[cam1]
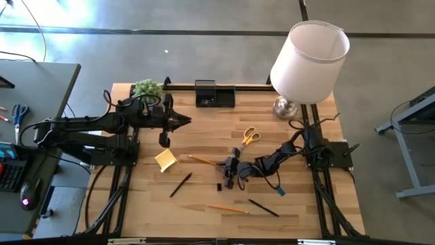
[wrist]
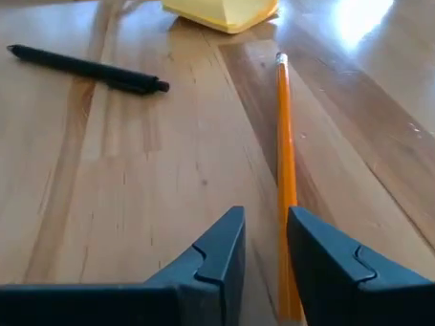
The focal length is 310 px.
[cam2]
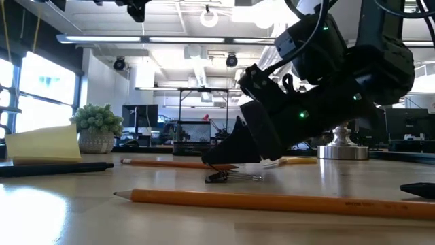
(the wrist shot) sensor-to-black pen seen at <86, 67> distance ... 18.4 centimetres
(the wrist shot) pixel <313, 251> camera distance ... 7.8 centimetres
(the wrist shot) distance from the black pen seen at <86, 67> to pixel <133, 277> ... 13.4 centimetres
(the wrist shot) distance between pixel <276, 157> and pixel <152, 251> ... 6.2 centimetres
